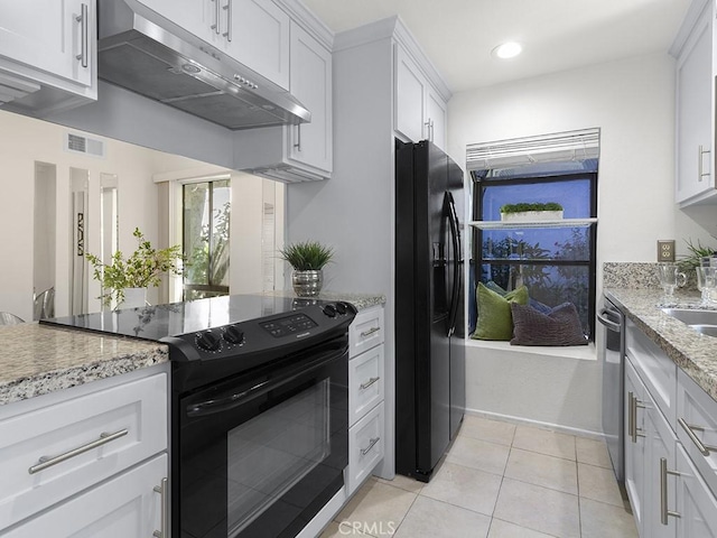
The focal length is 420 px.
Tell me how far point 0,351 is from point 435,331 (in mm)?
1707

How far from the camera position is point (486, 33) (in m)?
2.25

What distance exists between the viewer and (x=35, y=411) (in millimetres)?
764

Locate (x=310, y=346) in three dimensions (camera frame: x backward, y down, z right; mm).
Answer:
(-1495, 280, -171)

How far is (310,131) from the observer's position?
6.92 ft

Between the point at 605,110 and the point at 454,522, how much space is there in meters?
2.55

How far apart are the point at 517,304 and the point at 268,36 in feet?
7.44

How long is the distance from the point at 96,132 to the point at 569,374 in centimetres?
284

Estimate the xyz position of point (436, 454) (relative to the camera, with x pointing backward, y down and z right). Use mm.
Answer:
(-2154, 961, 404)

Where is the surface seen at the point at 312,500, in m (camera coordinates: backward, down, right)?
(-1.54, 0.86, -0.17)

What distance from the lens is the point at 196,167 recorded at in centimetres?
225

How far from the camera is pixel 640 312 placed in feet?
5.23

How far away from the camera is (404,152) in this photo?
2.11 m

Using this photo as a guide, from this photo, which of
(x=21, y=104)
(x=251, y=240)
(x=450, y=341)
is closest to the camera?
(x=21, y=104)

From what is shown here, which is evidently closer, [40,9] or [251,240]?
[40,9]

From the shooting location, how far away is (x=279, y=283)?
2.66 metres

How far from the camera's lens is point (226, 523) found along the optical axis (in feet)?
3.80

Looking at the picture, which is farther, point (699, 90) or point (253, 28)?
point (699, 90)

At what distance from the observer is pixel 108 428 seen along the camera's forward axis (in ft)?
2.93

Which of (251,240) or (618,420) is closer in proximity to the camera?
(618,420)

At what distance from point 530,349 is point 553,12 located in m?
1.97

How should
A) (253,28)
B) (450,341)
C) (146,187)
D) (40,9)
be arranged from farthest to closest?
(450,341), (146,187), (253,28), (40,9)

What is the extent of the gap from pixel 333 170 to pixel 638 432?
5.98 ft
